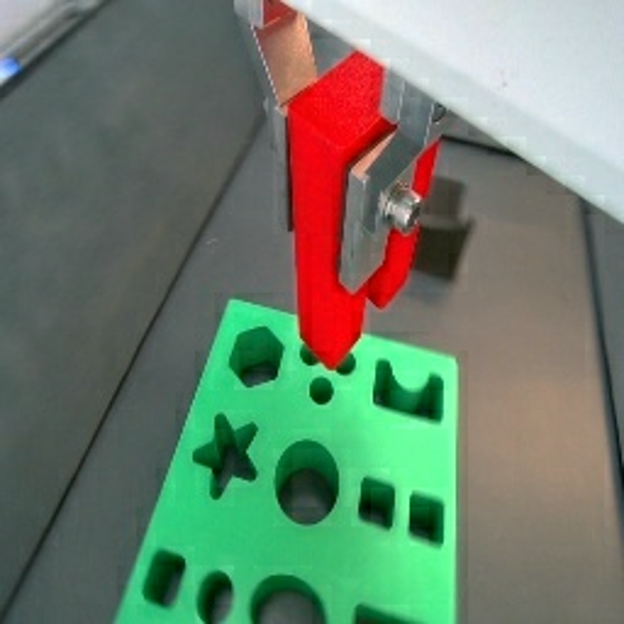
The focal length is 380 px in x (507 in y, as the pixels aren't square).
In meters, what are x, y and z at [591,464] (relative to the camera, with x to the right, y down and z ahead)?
(0.276, 0.109, 0.364)

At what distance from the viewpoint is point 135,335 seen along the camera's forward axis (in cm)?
42.0

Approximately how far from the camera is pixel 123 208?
43.0cm

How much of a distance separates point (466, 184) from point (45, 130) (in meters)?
0.53

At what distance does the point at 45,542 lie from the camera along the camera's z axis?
33.3cm

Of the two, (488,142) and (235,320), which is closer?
(235,320)

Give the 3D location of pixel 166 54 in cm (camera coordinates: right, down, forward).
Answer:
(-18.3, -25.9, 50.4)

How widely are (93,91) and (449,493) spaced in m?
0.48

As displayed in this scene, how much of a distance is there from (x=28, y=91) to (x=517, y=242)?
1.907 ft

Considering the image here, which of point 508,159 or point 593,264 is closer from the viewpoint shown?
point 593,264

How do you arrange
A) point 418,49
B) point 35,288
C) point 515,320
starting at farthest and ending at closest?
point 515,320, point 35,288, point 418,49

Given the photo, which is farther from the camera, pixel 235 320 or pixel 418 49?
pixel 235 320

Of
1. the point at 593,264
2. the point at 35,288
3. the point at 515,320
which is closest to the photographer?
the point at 35,288

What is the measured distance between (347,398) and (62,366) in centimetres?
27.2

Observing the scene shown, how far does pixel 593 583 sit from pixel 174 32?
2.145 ft

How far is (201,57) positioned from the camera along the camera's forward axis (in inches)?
21.48

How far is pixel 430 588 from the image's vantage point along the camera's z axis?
0.27 metres

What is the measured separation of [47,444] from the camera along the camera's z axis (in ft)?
1.13

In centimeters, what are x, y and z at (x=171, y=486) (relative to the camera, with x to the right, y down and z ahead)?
(-10.7, 10.4, 30.7)

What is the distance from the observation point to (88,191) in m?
0.41

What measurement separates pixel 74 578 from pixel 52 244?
0.23 m

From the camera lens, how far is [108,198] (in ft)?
1.38

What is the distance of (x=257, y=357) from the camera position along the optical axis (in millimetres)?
405
